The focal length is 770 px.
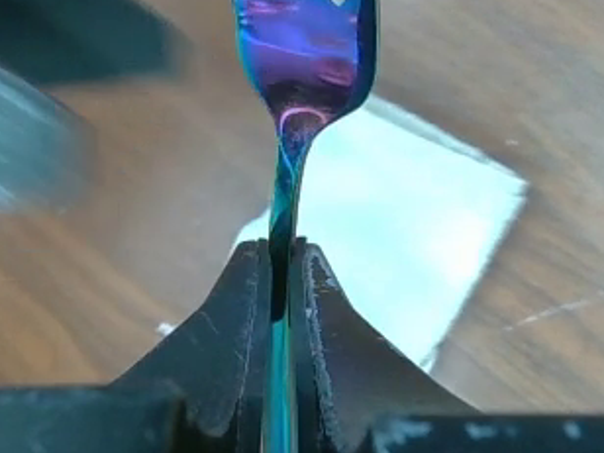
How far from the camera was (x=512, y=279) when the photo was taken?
11.96 inches

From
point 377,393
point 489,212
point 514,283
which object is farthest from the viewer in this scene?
point 514,283

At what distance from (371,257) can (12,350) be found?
185 mm

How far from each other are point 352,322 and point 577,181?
215mm

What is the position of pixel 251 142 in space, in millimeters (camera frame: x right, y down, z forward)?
(-21, -36, 326)

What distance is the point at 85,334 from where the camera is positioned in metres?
0.357

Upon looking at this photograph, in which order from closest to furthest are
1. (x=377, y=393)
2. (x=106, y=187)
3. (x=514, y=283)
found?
1. (x=377, y=393)
2. (x=514, y=283)
3. (x=106, y=187)

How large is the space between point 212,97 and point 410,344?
132 mm

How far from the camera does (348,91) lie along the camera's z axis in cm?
11.9

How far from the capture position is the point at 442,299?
29.0 centimetres

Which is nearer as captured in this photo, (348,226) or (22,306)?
(348,226)

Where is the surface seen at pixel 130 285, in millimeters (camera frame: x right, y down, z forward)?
(-77, 26, 348)

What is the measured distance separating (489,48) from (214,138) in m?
0.120

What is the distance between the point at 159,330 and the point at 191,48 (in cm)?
12.5

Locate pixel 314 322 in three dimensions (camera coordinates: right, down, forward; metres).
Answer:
(0.002, 0.013, 0.103)

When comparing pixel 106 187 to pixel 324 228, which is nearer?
pixel 324 228

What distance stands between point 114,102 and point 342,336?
26.8 cm

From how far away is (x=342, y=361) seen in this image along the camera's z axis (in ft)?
0.294

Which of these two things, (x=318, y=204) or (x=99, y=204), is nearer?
(x=318, y=204)

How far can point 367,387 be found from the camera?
8.2 centimetres

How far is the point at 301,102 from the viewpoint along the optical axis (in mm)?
121

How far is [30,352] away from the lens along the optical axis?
366 mm

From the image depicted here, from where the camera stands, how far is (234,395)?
0.257ft
